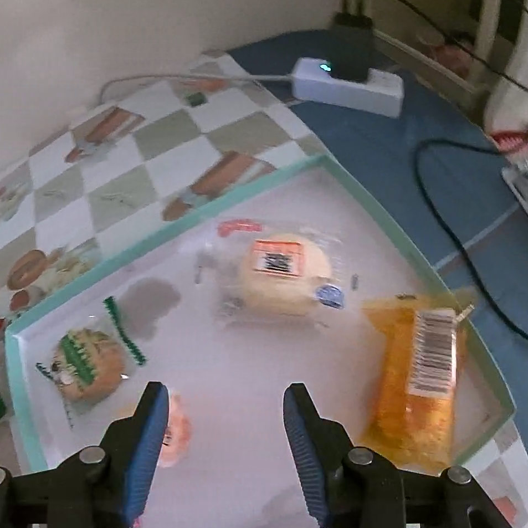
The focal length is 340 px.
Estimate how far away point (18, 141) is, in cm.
36.5
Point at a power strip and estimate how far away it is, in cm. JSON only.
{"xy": [381, 97], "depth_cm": 26.9}
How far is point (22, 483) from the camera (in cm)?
6.6
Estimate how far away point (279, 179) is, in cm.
24.8
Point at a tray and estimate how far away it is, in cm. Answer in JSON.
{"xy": [224, 522], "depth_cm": 18.2}
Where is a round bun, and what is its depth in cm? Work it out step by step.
Location: (264, 292)
Endpoints: (240, 268), (329, 279)
Size in the image = √((329 - 240)² + (279 - 268)²) = 90 px
Actual size ≈ 5.2 cm
Depth = focal length · actual size / size in the image = 340 · 5.2 / 90 = 19.6 cm
